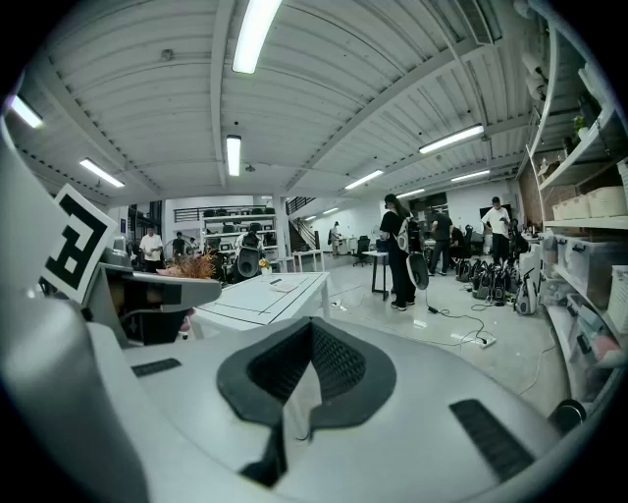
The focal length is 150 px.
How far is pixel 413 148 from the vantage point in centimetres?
259.9

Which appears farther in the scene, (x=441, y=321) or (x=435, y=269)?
(x=435, y=269)

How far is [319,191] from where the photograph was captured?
5.049 m

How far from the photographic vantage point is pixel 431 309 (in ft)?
4.946

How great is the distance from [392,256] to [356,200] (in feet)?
13.457

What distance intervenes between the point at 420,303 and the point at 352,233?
385.4 centimetres

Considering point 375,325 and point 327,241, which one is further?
point 327,241

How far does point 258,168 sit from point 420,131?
3494mm

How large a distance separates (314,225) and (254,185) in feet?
9.528

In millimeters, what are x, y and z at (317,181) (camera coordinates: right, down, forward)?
(126, -1993, 4315)

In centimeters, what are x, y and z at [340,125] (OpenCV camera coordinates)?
(44.2, -200.4, 203.2)

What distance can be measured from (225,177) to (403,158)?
4389mm

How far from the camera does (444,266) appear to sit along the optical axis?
272.2 centimetres

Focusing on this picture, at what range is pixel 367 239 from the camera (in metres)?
5.098

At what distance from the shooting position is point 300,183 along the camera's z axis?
4.323 metres

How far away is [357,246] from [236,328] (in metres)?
5.167

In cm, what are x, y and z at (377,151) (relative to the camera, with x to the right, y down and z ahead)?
(142.9, -211.3, 283.3)

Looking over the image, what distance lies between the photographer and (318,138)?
234.5 cm

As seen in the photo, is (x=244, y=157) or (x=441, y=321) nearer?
(x=441, y=321)

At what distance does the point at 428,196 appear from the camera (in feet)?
16.166

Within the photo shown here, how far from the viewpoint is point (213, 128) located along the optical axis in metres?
1.430

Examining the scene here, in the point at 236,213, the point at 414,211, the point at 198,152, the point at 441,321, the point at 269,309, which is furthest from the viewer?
the point at 414,211

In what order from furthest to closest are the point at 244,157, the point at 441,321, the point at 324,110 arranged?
the point at 244,157, the point at 324,110, the point at 441,321
